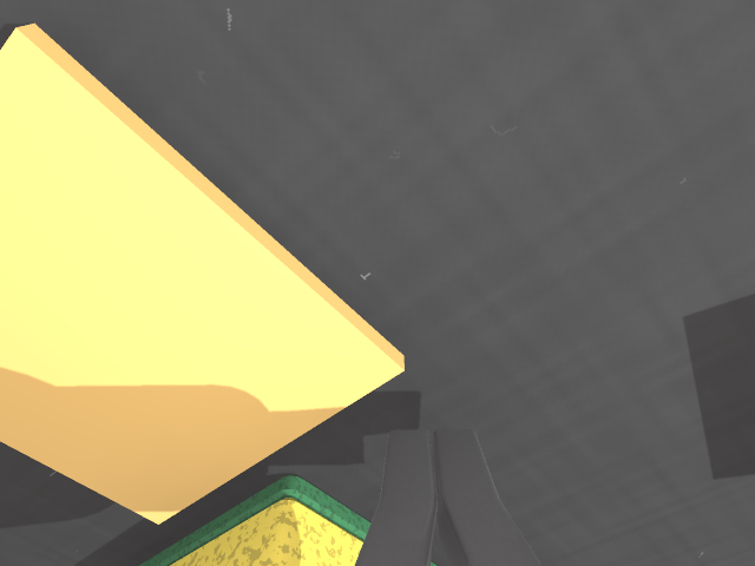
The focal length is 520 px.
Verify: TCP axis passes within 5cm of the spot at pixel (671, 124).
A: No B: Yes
A

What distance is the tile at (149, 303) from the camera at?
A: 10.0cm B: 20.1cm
A

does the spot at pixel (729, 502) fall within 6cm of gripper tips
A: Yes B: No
B

